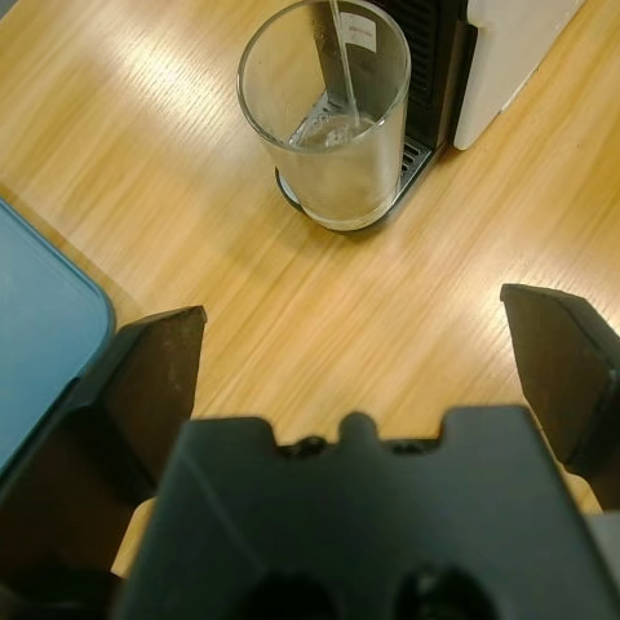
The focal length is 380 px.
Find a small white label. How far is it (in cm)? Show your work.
Pixel: (359, 29)
Edges: (341, 25), (375, 36)
Apparent size = sqrt((375 - 341)^2 + (36 - 25)^2) = 36 px
Actual size: about 1.7 cm
Depth = focal length * actual size / apparent size = 380 * 1.7 / 36 = 17.9 cm
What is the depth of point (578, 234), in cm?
24.3
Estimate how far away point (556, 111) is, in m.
0.257
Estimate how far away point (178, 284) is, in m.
0.265
